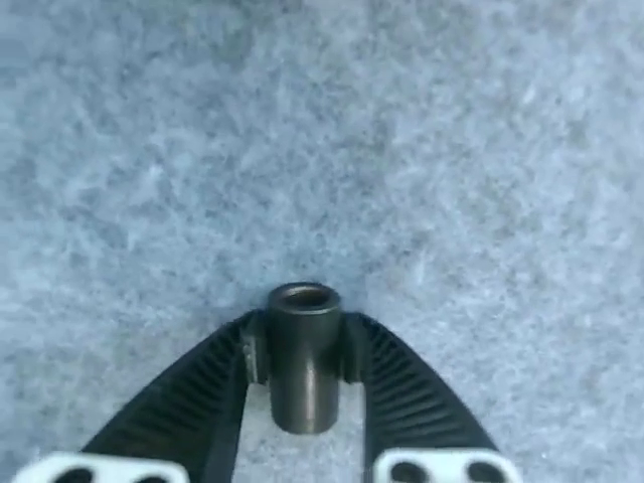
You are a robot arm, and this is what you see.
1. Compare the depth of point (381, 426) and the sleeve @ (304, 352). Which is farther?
The sleeve @ (304, 352).
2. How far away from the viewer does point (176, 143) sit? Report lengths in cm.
10.1 cm.
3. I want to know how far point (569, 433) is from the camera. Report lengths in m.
0.131 m.
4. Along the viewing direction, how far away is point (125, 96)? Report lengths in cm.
9.8 cm.
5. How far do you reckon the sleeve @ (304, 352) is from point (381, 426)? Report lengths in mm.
29 mm.
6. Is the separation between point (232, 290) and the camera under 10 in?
Yes.
